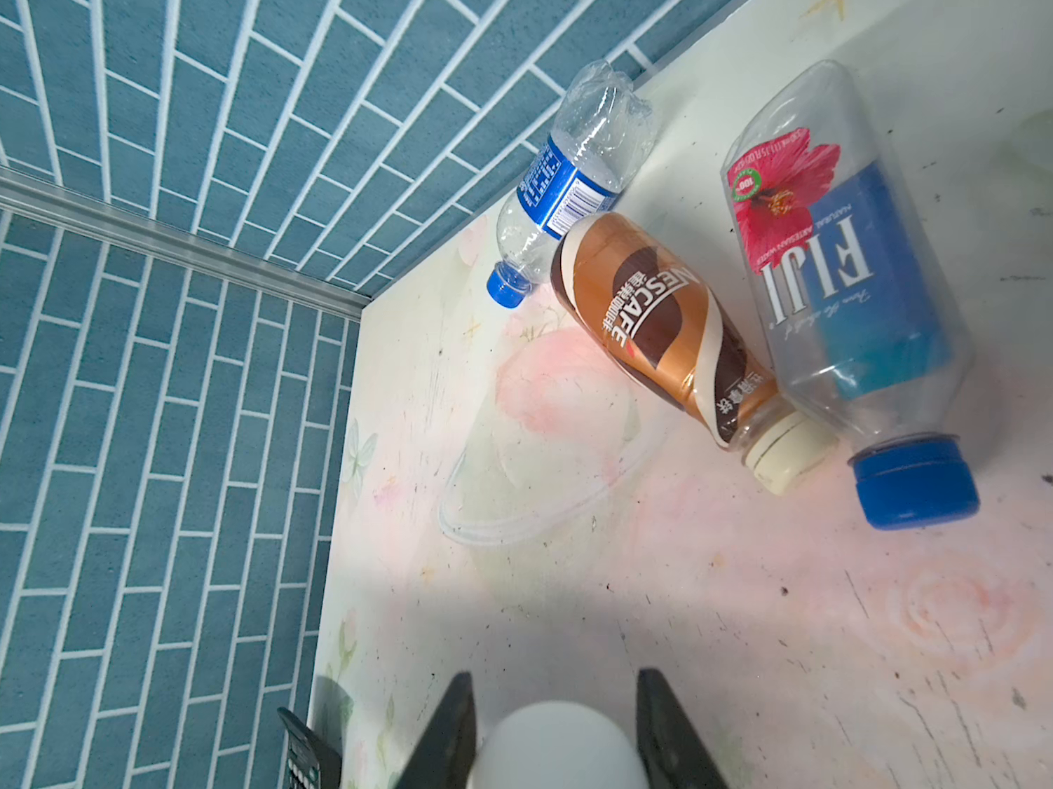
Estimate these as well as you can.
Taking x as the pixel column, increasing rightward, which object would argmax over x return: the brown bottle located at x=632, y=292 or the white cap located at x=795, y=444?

The white cap

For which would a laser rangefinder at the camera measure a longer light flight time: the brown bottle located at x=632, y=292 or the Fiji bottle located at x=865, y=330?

The brown bottle

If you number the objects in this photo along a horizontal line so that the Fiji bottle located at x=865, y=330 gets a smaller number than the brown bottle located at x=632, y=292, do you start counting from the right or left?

Right

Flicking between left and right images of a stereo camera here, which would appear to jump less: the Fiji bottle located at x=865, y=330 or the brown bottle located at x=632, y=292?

The brown bottle

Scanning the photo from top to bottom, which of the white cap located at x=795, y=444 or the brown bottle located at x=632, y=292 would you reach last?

The white cap

